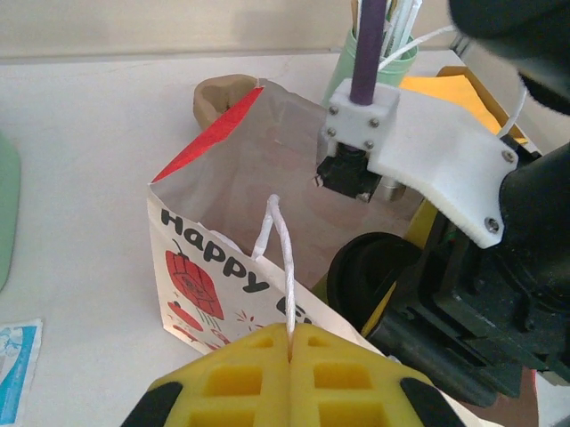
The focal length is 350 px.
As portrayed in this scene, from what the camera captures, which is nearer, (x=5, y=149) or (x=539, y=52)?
(x=539, y=52)

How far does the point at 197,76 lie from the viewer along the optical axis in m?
0.602

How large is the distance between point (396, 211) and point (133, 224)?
32.5cm

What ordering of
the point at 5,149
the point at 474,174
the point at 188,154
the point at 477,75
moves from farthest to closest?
the point at 477,75 > the point at 5,149 > the point at 188,154 > the point at 474,174

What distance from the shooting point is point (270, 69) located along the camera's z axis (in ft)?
2.145

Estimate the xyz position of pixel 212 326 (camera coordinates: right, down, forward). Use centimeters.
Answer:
(-5.5, 8.5, 26.1)

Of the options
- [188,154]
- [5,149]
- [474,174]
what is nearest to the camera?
[474,174]

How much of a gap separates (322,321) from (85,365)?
0.307 m

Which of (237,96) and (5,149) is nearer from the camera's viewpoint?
(5,149)

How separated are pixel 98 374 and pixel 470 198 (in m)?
0.372

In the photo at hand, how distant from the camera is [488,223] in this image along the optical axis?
0.403 ft

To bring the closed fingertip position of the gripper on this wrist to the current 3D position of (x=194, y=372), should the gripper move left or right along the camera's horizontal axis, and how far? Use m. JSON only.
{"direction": "left", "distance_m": 0.019}

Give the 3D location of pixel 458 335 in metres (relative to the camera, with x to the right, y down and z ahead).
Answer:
(0.064, 0.045, 0.128)

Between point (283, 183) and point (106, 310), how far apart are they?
247mm

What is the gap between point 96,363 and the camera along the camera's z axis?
1.142 feet

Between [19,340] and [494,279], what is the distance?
415mm

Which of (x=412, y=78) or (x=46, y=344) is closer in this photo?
(x=46, y=344)

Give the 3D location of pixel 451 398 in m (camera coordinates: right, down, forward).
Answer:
(0.070, 0.078, 0.146)

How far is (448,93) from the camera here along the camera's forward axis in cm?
66.5

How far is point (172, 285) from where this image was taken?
9.54 inches

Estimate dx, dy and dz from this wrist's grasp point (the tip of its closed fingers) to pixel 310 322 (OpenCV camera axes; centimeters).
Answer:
(1.0, 1.5, 6.7)

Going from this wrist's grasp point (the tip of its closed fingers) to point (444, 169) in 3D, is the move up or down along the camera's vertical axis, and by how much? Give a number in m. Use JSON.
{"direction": "up", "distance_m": 0.050}

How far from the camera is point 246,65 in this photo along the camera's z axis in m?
0.646

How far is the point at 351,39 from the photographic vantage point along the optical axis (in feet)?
1.597

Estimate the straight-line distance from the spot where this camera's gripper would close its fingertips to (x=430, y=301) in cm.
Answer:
6.2

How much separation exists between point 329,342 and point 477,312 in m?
0.062

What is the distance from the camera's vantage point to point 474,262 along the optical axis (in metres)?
0.123
